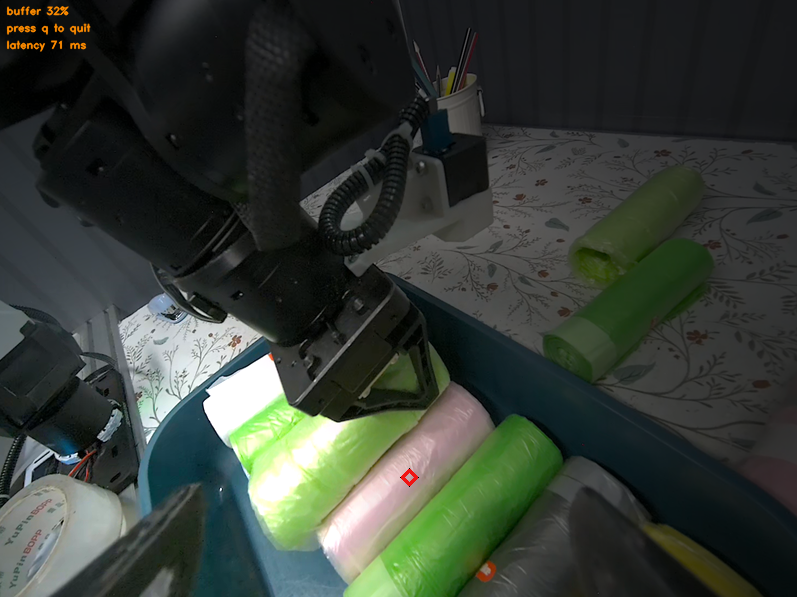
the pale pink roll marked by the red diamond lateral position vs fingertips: Right: 11 millimeters.
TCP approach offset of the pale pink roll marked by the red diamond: 95 millimeters.
